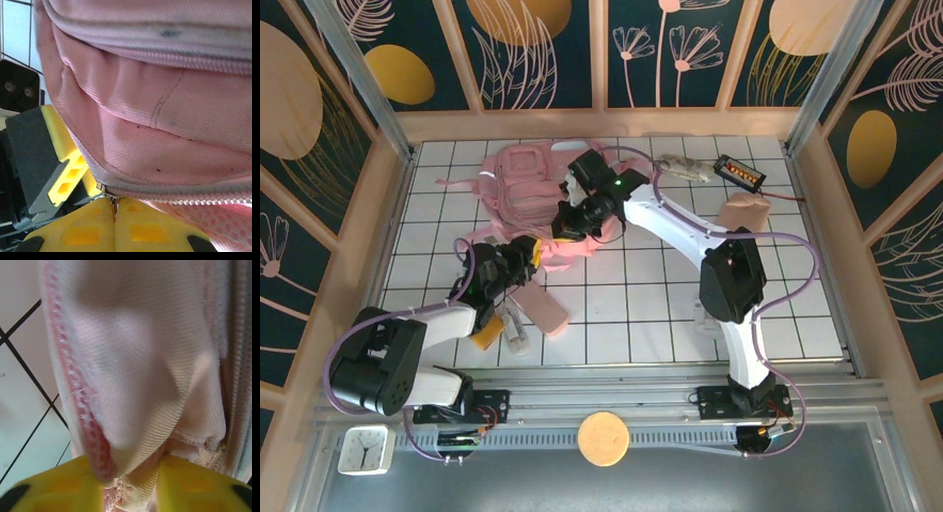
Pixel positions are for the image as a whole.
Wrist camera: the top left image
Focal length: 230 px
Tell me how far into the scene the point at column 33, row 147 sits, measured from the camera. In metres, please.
Around 0.121 m
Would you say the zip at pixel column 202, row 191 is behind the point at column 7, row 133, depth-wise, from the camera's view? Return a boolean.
False
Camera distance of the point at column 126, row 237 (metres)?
Around 0.063 m
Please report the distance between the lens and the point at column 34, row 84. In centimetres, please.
Around 19.4 cm
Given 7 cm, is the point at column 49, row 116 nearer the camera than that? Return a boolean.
False
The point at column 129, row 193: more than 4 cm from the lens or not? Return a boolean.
True
